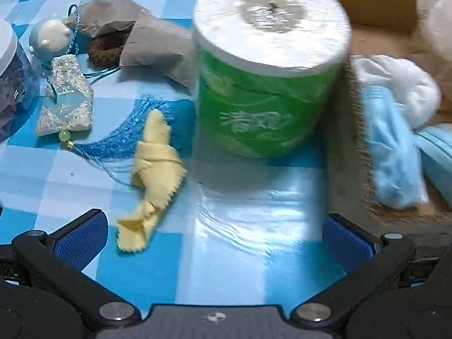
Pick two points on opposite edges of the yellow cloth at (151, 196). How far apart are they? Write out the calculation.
Real size ≈ 8.6 cm
Opposite edges: (138, 250), (169, 127)
Apparent size = √((169 - 138)² + (250 - 127)²) = 127 px
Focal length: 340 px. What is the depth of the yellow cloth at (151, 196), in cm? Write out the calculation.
Depth = focal length · real size / apparent size = 340 · 8.6 / 127 = 23.0 cm
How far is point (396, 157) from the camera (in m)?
0.195
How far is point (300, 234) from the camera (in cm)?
21.3
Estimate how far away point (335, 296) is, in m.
0.066
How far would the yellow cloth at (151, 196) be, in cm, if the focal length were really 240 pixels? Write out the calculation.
Depth = focal length · real size / apparent size = 240 · 8.6 / 127 = 16.3 cm
